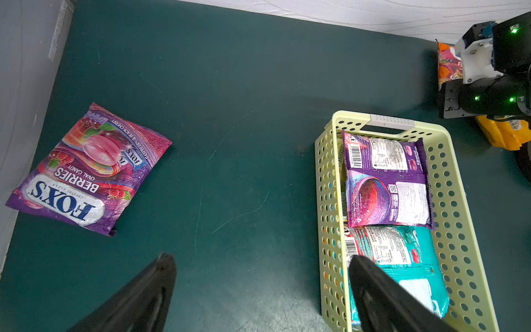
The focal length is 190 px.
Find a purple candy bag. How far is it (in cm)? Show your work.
Location: (80, 188)
Edge pixels: (52, 150), (130, 200)
Size in pixels = √((130 - 52)² + (200 - 150)²) = 93 px
Real size ≈ 11.8 cm
Distance from the camera = focal length × real size / size in pixels = 190 × 11.8 / 93 = 24.1 cm
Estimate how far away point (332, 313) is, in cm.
24.1
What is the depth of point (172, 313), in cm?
24.7
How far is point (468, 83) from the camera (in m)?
0.318
